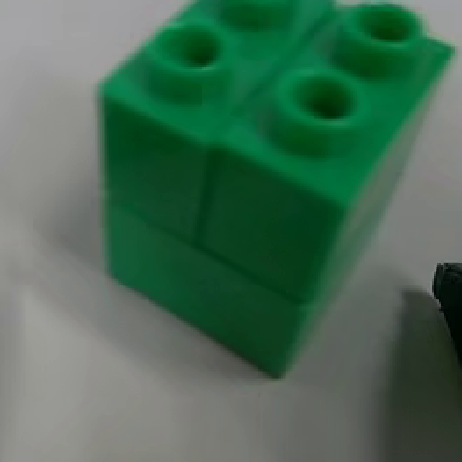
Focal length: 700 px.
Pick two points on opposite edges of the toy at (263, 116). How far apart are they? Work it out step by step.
True size ~ 4.7 cm
Edges: (151, 296), (335, 2)
Size in pixels = sqrt((335 - 151)**2 + (296 - 2)**2) = 347 px
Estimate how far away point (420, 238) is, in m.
0.109
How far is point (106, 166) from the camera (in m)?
0.087
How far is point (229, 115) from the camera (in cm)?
7.7
